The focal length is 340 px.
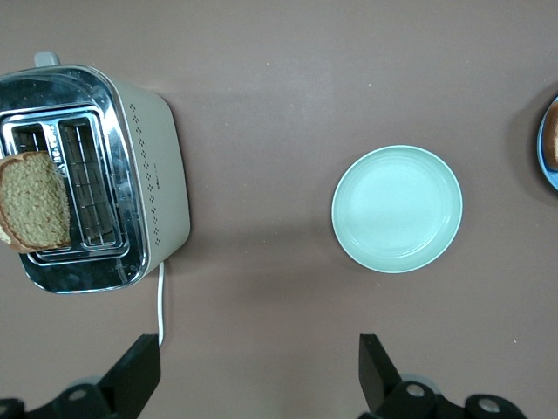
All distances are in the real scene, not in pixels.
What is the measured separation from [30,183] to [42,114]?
73 mm

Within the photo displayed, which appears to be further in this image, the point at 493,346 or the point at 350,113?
the point at 493,346

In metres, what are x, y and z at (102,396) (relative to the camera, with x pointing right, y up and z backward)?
(-0.056, -0.057, -0.104)

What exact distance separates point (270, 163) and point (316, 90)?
130 mm

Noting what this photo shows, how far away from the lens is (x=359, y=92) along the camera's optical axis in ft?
1.671

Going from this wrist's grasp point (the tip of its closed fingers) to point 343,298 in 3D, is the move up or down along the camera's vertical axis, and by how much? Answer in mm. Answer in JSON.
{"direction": "down", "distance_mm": 81}

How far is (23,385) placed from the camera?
622 millimetres

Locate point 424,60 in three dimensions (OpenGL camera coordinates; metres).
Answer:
(0.211, 0.226, -0.498)

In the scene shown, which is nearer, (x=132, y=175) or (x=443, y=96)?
(x=132, y=175)

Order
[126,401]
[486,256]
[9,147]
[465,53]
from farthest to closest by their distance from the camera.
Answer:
[486,256] → [465,53] → [9,147] → [126,401]

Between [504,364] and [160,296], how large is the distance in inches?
23.82

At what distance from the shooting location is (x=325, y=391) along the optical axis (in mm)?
604

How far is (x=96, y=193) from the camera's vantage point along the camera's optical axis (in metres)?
0.399

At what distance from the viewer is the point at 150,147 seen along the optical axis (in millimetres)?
410

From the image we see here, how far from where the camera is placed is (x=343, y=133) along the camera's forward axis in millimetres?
521

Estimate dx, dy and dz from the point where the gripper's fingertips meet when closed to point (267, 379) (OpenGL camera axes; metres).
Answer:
(-0.016, -0.235, -0.439)

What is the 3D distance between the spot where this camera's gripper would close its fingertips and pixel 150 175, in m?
0.298

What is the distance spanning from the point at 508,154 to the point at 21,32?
77.0cm

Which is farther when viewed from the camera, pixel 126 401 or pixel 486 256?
pixel 486 256

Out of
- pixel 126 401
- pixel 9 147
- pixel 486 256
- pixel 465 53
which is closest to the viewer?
pixel 126 401

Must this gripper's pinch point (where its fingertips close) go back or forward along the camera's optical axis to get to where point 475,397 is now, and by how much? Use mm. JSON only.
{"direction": "back", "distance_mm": 66}

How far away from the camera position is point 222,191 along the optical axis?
54.5 centimetres

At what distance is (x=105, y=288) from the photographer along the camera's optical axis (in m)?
0.387

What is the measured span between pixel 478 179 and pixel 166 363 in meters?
0.615

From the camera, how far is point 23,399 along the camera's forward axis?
627 millimetres

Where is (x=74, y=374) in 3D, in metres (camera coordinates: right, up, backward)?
(-0.380, -0.294, -0.614)

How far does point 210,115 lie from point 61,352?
50.3 cm
